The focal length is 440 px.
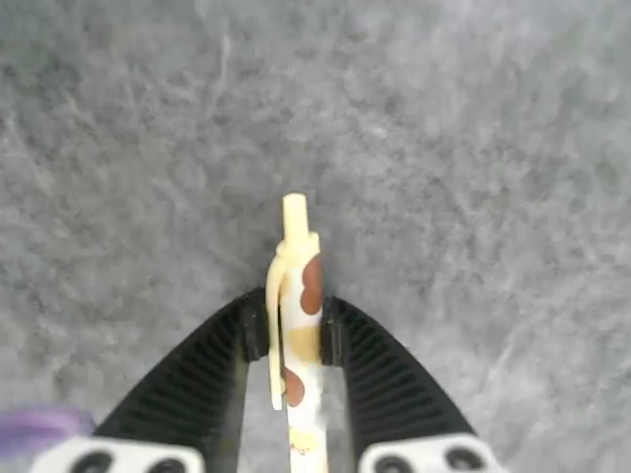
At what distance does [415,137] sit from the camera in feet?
0.344

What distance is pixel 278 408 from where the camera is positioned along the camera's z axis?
13.6 centimetres

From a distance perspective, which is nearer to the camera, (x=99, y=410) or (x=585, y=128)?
(x=585, y=128)

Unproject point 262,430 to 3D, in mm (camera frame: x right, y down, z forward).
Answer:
(-20, 61, 142)

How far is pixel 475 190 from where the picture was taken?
0.361ft

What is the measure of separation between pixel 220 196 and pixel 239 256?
0.017m

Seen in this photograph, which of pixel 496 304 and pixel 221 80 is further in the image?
pixel 496 304

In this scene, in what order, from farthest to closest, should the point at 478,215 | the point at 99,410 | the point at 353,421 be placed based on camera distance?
the point at 99,410
the point at 478,215
the point at 353,421

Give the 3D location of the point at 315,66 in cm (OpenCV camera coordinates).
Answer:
(-0.2, -3.8, 9.8)

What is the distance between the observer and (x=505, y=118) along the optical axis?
0.103m

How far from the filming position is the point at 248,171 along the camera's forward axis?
108mm

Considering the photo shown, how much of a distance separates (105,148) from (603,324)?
0.460 feet

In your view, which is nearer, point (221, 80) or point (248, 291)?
point (221, 80)

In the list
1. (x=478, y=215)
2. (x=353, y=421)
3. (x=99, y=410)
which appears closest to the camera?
(x=353, y=421)

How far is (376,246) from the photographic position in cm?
11.6

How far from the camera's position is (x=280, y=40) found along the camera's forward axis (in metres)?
0.096

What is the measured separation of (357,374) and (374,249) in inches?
1.30

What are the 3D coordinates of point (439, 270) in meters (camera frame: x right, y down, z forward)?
(0.031, 0.009, 0.119)

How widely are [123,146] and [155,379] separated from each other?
54 millimetres

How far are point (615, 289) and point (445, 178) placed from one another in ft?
0.193

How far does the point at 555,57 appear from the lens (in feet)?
0.321

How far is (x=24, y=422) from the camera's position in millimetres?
139
